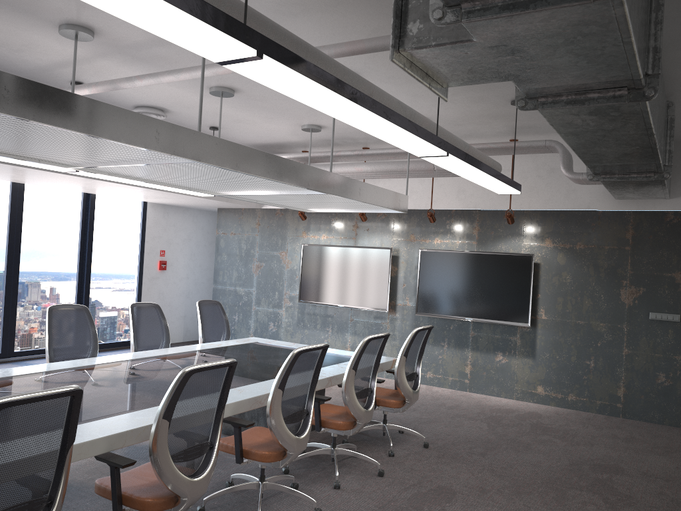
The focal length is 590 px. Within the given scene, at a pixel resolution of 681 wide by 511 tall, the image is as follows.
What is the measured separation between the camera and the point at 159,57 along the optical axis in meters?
5.02

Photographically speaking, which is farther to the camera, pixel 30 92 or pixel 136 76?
pixel 136 76

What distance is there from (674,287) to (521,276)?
1763mm

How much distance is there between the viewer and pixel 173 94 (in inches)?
243

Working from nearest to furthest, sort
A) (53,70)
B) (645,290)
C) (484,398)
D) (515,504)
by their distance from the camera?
(515,504) < (53,70) < (645,290) < (484,398)

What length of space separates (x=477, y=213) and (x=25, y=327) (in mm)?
6752

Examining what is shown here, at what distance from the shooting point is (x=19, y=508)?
7.47ft

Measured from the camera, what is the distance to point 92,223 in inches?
372

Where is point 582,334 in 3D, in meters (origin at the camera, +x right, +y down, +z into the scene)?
(3.06, 1.00, 7.46)

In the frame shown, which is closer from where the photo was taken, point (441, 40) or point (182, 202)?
point (441, 40)

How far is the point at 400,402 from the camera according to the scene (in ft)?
17.9

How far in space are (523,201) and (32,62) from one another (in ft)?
19.5

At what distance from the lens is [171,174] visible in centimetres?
466

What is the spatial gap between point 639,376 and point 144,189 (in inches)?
268

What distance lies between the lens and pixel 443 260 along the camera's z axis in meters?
8.31

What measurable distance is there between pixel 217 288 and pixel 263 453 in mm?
7066

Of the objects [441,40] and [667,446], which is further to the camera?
[667,446]

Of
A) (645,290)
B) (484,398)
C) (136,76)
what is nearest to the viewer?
(136,76)

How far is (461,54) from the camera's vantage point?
2674mm

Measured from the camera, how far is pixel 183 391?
9.85 feet

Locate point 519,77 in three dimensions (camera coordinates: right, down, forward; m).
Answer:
(0.89, -0.89, 2.94)

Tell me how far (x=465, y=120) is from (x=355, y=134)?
5.20ft

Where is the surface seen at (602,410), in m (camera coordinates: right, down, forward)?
(3.24, 1.92, 7.31)
